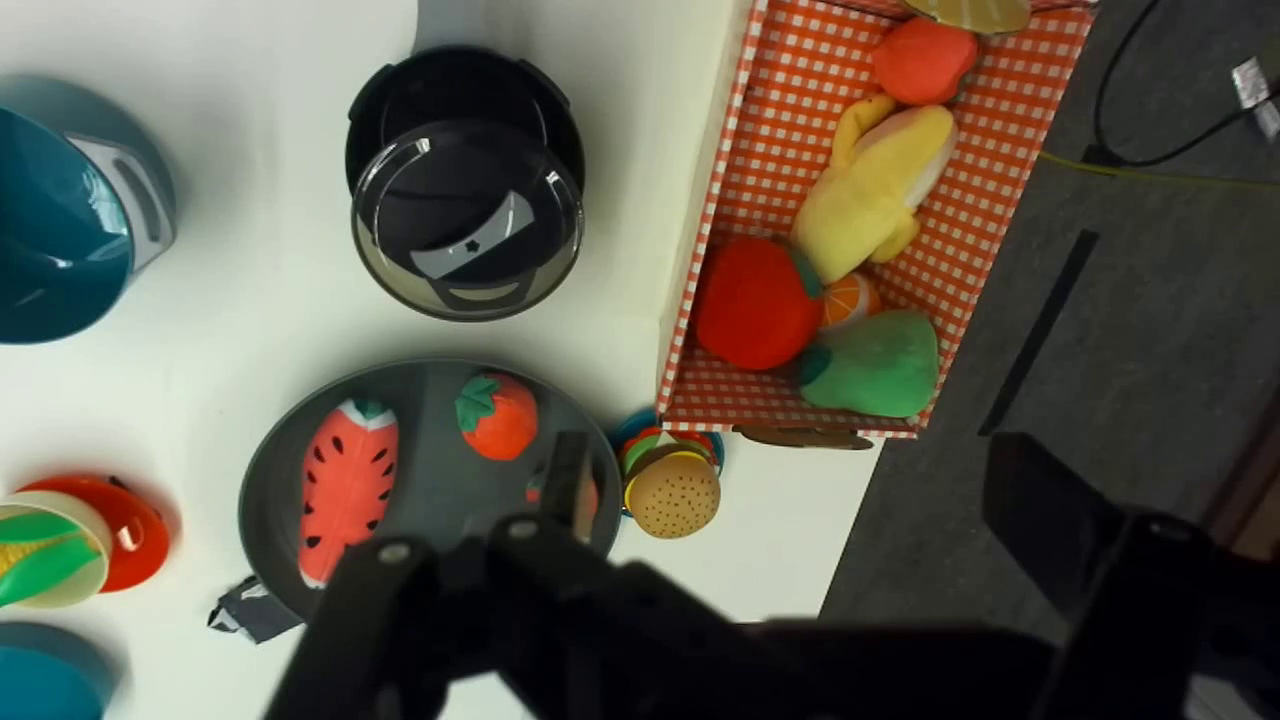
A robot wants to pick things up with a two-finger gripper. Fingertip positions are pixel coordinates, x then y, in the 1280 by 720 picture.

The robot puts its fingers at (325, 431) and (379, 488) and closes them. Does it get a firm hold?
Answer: No

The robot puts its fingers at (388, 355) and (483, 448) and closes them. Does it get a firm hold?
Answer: No

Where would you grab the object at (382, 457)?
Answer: [[289, 476], [411, 482]]

